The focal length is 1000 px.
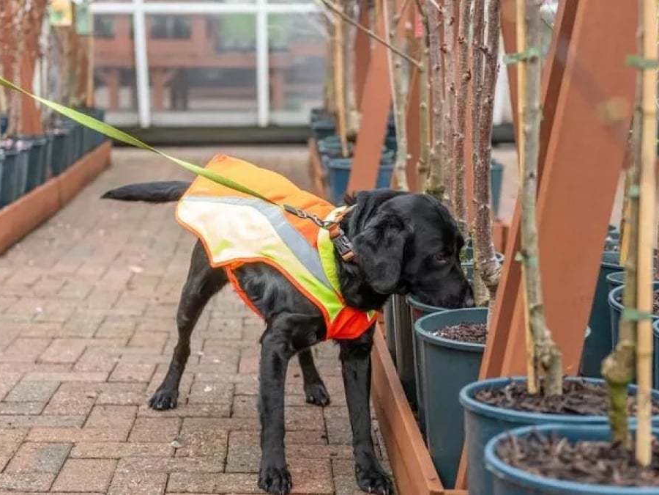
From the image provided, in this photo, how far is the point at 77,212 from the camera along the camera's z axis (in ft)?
30.8

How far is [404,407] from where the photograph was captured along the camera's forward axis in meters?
3.42

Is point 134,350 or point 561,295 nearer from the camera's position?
point 561,295

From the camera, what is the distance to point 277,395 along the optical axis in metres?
3.42

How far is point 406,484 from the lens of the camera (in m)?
3.16

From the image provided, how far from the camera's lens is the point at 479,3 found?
3.08 m

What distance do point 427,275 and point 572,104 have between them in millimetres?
1162

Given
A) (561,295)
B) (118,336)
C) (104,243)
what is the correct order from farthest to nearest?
(104,243), (118,336), (561,295)

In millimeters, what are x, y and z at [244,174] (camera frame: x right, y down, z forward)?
(-321, -276, 3786)

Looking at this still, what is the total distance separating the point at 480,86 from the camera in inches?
124

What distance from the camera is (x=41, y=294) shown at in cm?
616

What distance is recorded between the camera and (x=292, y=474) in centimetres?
349

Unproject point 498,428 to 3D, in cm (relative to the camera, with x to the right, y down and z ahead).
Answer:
(35, 37, 204)

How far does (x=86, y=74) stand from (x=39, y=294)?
7.85 meters

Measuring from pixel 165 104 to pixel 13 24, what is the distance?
15.9 feet

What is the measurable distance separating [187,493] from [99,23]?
38.1 ft

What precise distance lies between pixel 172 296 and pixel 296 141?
820cm

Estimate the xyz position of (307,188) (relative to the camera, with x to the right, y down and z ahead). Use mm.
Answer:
(-226, -623, 10519)

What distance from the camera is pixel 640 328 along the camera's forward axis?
1.80 m

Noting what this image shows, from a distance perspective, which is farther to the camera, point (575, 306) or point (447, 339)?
point (447, 339)

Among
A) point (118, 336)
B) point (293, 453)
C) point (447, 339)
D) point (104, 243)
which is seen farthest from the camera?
point (104, 243)

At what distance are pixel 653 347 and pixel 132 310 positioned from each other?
11.6ft

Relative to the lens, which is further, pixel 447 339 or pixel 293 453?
pixel 293 453
